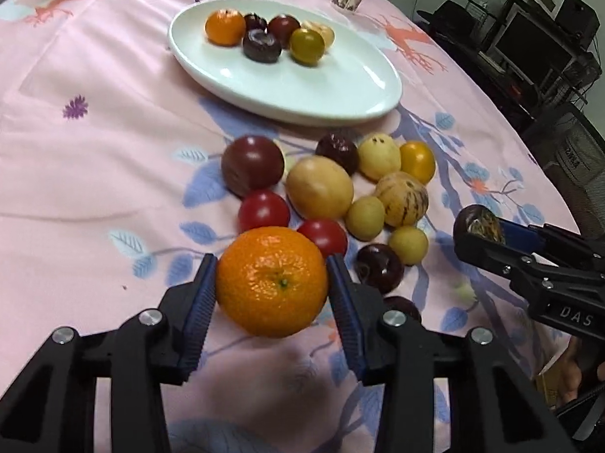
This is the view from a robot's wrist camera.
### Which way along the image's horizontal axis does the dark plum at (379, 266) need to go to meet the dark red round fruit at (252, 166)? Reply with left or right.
left

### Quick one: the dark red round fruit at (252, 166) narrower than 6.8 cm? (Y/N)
Y

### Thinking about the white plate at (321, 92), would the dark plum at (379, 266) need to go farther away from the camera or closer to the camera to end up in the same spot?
farther

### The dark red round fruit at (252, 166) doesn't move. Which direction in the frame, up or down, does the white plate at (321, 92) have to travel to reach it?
down

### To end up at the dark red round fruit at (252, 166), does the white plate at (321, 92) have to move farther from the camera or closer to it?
closer

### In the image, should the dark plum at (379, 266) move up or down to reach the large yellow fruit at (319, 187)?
up

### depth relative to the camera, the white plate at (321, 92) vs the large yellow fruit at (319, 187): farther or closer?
farther

